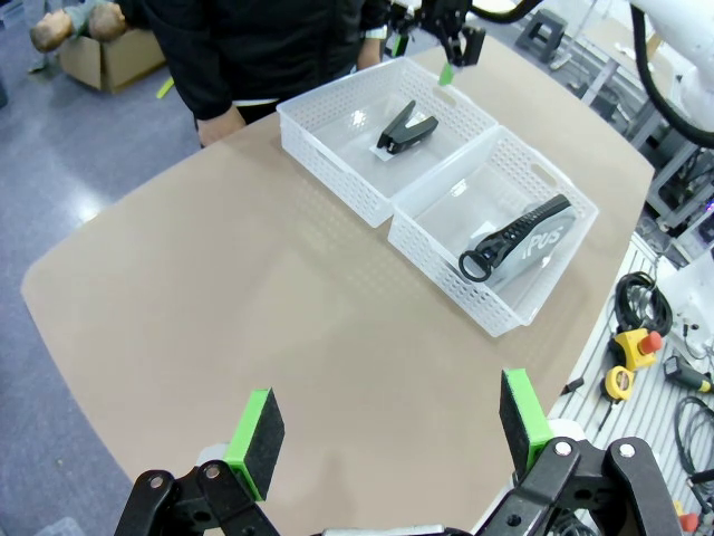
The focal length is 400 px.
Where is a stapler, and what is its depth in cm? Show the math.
Position in the image: (404, 125)
Opposite edges: (392, 120), (416, 142)
Span in the image = √((416 − 392)² + (142 − 120)²) = 33 px
True span ≈ 5.2 cm
Distance from the camera = focal length × true span ÷ span in the image = 400 × 5.2 ÷ 33 = 63.0 cm
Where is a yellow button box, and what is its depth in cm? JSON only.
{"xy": [636, 347], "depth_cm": 64.4}
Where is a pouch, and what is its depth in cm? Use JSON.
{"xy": [524, 239], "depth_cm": 47.8}
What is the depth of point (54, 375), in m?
1.118
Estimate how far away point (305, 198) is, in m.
0.545
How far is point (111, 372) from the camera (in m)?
0.379
